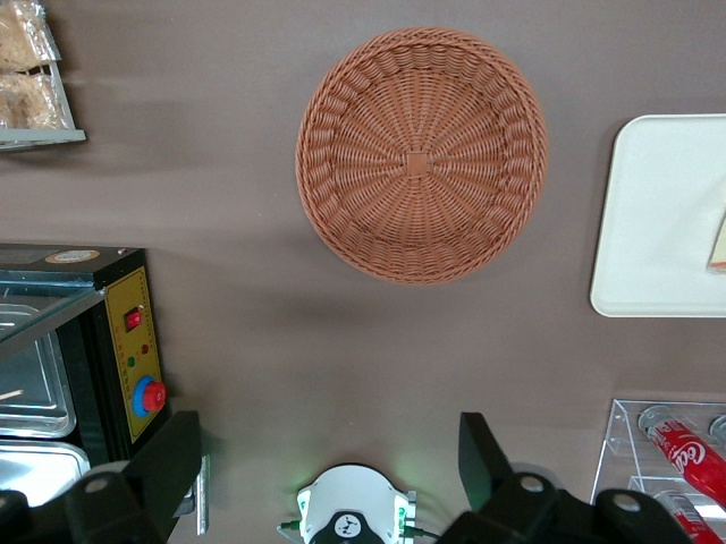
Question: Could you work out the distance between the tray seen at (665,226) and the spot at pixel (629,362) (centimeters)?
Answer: approximately 20.5 cm

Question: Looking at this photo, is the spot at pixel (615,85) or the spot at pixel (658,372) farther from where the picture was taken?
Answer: the spot at pixel (658,372)

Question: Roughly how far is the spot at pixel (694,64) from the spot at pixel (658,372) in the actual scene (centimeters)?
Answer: approximately 41.6 cm

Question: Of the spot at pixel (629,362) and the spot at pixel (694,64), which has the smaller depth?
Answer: the spot at pixel (694,64)

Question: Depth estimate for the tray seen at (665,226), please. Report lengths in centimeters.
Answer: approximately 57.7 cm

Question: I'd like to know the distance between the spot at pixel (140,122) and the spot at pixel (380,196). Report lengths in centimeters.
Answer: approximately 33.1 cm

